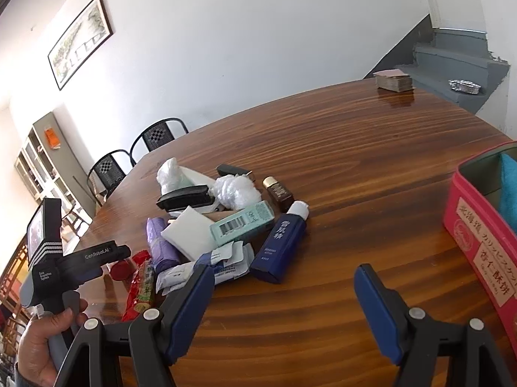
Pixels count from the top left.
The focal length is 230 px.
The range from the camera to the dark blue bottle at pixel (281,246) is 20.0 centimeters.
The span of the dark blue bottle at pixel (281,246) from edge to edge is 2.8 centimeters.
